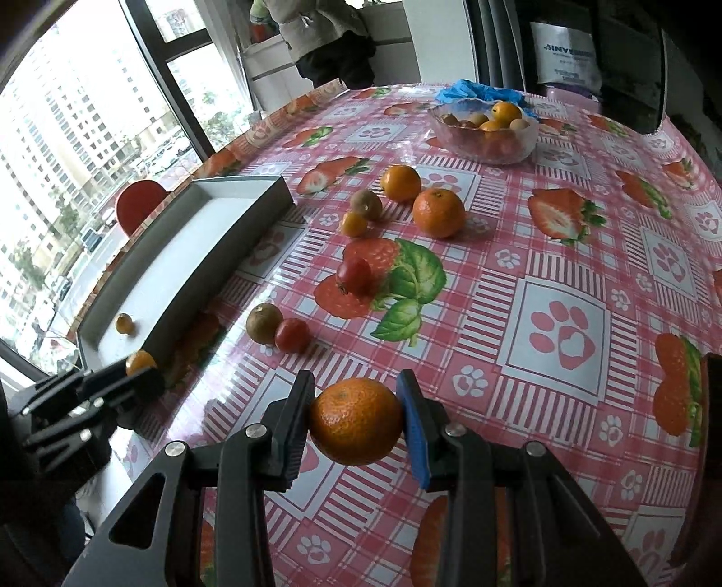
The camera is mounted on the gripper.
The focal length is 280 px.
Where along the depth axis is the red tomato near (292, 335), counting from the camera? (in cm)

approx. 16.4 centimetres

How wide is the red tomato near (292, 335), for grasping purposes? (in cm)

approx. 2.3 centimetres

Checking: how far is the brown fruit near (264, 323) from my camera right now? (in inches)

approx. 6.6 inches

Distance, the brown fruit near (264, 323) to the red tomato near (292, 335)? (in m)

approx. 0.021 metres

